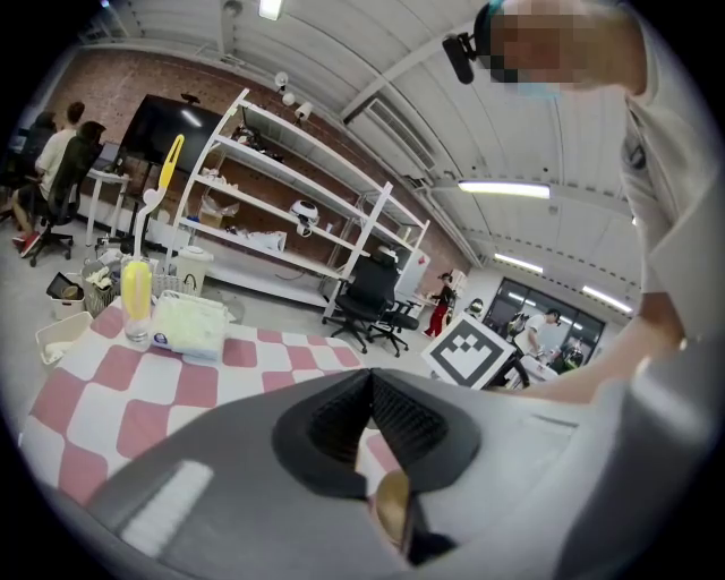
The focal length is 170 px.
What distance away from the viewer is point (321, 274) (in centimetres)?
266.5

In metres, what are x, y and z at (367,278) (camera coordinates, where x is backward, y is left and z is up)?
(-2.112, -0.029, 0.122)

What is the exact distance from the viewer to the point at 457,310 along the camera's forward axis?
5.294 metres

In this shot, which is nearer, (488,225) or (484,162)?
(484,162)

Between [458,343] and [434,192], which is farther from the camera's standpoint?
[434,192]

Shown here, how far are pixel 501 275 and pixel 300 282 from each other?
5.820m

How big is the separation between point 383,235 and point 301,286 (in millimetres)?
1468

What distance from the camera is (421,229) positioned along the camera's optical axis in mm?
2949

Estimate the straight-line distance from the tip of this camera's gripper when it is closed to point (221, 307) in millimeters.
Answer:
321

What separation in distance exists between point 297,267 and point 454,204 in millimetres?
3363

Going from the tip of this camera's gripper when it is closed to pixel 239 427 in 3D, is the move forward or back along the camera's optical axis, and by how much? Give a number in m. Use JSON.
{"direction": "back", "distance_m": 0.062}

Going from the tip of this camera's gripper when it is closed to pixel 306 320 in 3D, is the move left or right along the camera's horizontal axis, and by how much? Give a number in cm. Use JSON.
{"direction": "left", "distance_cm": 69.9}

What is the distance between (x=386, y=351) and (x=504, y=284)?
5.088 metres

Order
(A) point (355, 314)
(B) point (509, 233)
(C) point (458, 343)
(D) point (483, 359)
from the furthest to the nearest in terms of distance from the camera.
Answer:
(B) point (509, 233) → (A) point (355, 314) → (C) point (458, 343) → (D) point (483, 359)

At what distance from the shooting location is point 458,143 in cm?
166.3

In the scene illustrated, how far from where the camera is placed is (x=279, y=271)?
7.536 ft

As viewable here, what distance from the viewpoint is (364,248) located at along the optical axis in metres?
2.852

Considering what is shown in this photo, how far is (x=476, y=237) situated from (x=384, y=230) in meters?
2.951

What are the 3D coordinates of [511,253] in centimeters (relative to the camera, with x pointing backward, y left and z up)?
(-351.4, -371.3, 88.3)

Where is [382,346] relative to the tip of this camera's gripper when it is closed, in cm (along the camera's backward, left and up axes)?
(-209.7, -22.0, -72.7)

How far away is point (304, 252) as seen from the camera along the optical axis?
2.409 metres

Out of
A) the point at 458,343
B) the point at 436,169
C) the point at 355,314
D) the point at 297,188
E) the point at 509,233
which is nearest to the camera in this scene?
the point at 458,343

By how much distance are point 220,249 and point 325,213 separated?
1.531m

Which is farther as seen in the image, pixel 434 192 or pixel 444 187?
pixel 434 192

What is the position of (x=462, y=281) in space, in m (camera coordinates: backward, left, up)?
(-4.840, -3.000, 0.196)

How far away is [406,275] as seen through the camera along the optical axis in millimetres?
2908

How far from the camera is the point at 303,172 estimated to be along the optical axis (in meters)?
1.979
